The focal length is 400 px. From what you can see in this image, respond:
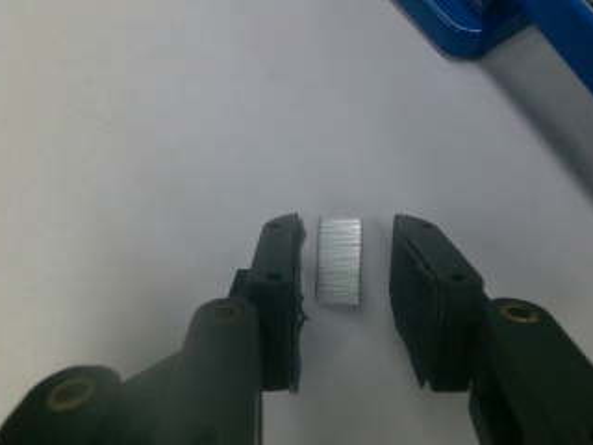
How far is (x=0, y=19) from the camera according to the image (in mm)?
157

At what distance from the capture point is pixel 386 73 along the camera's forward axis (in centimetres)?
12.8

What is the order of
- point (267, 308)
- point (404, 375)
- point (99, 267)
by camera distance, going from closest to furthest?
1. point (267, 308)
2. point (404, 375)
3. point (99, 267)

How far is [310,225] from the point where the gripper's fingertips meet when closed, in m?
0.016

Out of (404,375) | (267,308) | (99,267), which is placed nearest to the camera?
(267,308)

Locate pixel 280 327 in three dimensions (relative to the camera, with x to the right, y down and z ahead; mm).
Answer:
(-3, 19, 74)

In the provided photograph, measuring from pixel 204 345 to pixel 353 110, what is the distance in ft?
0.298

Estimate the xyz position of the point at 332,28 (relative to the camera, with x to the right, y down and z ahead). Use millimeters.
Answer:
(12, -65, 134)

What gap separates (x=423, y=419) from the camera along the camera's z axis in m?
0.109

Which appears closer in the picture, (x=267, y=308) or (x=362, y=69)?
(x=267, y=308)

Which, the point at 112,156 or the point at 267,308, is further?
the point at 112,156

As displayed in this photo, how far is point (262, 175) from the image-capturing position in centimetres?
12.9

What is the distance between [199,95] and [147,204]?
4.1 cm

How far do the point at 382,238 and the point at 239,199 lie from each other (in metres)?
0.046

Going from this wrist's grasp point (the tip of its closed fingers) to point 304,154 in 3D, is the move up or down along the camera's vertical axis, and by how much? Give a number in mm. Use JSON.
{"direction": "up", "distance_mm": 28}

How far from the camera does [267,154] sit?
0.426 feet

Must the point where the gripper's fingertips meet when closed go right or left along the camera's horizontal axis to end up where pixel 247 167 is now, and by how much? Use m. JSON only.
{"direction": "left", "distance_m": 0.028}

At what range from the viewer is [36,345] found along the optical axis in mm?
132

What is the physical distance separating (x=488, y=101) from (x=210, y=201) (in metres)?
0.092

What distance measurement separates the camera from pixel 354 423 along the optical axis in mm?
112

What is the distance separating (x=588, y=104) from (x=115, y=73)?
15.4 cm

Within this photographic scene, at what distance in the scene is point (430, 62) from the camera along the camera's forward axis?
12.6 cm

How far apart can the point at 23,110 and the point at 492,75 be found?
16.1 centimetres

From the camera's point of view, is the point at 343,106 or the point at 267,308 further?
the point at 343,106

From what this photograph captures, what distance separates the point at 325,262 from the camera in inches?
4.57

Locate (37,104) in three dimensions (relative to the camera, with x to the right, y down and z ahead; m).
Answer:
(-0.093, -0.042, 0.147)

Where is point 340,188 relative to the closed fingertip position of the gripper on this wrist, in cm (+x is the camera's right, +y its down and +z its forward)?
(0.1, -1.7, 1.2)
